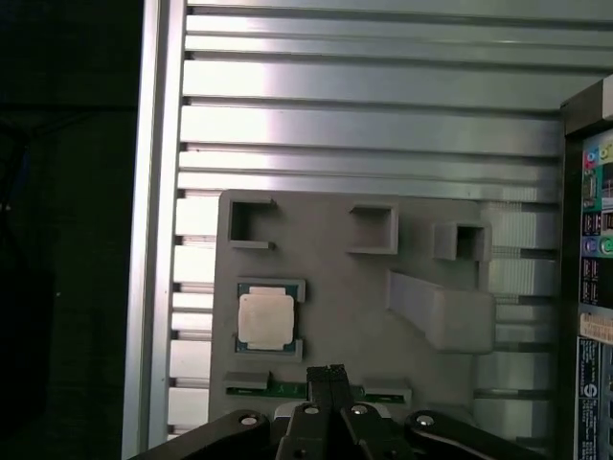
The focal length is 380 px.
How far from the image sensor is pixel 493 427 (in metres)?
0.317

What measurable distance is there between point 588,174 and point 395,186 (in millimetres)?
149

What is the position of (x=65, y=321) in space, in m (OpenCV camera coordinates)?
(-0.737, 0.270, 1.161)

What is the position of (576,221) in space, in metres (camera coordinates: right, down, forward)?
(0.219, -0.010, 0.303)

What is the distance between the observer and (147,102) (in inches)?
12.74

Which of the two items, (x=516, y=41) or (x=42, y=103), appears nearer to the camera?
(x=516, y=41)

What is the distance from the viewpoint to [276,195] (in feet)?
1.043

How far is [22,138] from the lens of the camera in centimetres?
106.3

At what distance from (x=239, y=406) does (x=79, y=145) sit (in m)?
1.171

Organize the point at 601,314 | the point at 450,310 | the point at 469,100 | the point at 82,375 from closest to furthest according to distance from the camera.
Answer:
the point at 450,310 → the point at 601,314 → the point at 469,100 → the point at 82,375

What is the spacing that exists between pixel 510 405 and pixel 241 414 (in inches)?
11.80

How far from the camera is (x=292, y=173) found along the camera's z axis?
32.4cm

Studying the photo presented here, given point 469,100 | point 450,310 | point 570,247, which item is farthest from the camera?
point 469,100

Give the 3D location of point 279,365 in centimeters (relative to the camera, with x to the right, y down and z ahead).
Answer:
(-2.1, 10.8, 31.1)

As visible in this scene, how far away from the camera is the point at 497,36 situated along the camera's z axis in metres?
0.324

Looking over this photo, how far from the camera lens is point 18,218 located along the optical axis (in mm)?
1176

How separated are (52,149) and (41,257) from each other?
337 mm

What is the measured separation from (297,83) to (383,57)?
0.254 feet

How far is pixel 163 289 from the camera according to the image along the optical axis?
1.054ft

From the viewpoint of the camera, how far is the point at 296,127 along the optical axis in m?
0.324

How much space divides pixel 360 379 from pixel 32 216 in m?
1.259

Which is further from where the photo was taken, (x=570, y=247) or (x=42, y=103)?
(x=42, y=103)

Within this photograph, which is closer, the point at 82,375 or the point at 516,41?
the point at 516,41
